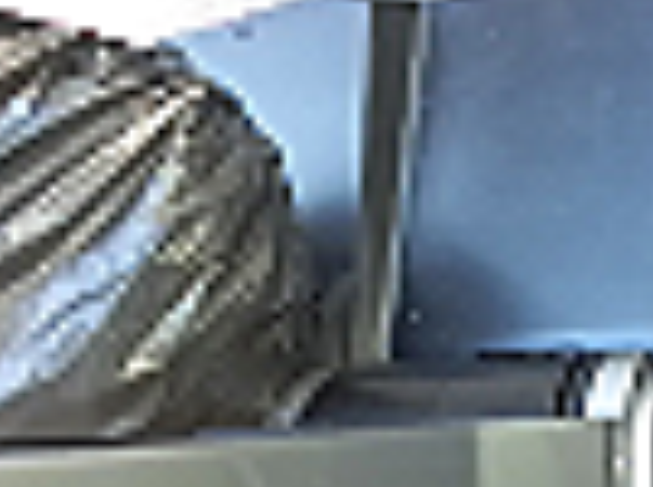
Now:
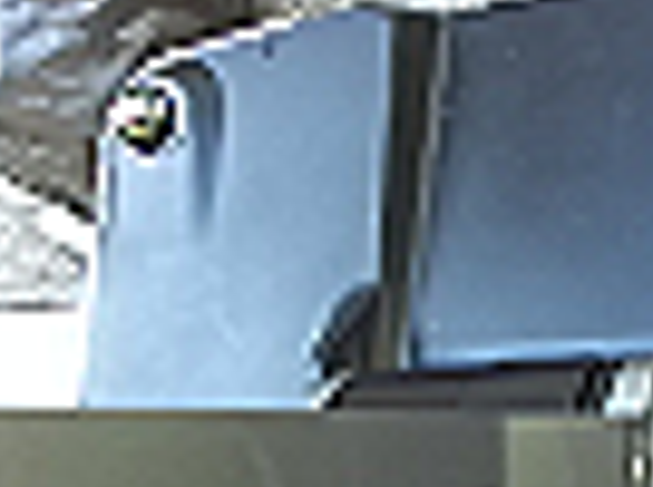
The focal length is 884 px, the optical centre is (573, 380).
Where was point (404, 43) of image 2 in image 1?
[383, 27]
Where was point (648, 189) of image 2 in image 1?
[629, 178]
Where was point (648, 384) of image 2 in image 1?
[627, 382]
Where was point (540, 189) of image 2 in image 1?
[521, 177]
